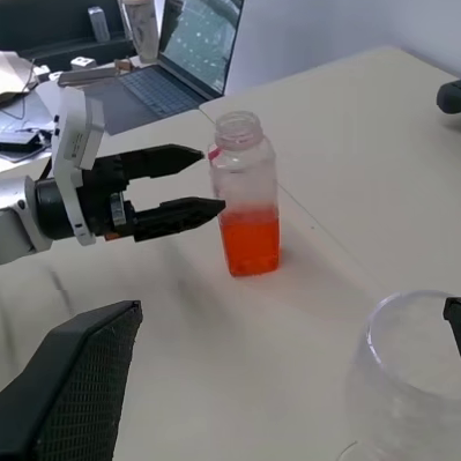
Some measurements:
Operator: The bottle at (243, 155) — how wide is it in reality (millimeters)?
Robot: About 54 millimeters
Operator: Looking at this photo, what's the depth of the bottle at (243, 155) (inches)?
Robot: About 14.2 inches
